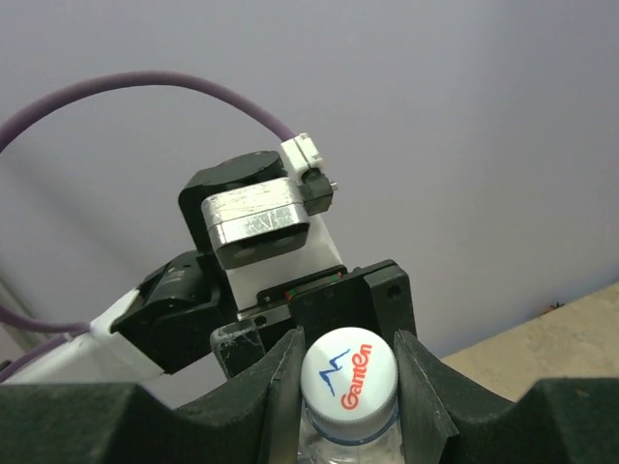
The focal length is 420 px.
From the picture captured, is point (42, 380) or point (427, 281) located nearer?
point (42, 380)

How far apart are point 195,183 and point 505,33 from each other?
0.535 m

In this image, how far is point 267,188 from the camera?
0.191 meters

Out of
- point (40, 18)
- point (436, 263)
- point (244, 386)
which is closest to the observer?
point (244, 386)

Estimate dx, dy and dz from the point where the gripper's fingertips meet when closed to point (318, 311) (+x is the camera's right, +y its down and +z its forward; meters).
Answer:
(-0.009, 0.004, 0.074)

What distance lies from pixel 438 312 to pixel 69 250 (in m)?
0.603

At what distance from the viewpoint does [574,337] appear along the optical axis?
68.7cm

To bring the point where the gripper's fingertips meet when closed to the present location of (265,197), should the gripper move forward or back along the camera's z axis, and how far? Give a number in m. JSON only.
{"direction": "forward", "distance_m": 0.043}

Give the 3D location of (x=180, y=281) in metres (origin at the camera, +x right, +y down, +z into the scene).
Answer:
(-0.092, 0.036, 0.314)

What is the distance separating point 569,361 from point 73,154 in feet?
2.643

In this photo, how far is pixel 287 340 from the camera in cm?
12.3

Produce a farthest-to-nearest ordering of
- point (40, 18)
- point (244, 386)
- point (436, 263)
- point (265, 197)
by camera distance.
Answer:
point (436, 263), point (40, 18), point (265, 197), point (244, 386)

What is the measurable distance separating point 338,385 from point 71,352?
0.284 m

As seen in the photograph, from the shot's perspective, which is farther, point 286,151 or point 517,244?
point 517,244

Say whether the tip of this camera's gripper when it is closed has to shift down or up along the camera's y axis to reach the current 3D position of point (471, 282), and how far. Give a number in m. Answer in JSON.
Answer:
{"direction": "down", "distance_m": 0.055}

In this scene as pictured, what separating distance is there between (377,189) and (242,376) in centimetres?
58.5

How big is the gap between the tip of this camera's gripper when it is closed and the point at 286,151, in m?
0.101

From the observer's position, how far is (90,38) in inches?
21.17

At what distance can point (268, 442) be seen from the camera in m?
0.078

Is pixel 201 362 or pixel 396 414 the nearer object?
pixel 396 414

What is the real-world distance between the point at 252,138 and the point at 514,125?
0.406 m

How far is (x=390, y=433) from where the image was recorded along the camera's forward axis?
121 mm

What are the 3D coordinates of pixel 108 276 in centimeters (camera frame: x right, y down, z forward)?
(-29.2, 6.6, 65.1)

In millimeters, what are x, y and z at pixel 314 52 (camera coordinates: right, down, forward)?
(8, -242, 571)

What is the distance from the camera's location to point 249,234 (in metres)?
0.181

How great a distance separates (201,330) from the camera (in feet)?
0.993

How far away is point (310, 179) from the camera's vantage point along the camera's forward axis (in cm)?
20.2
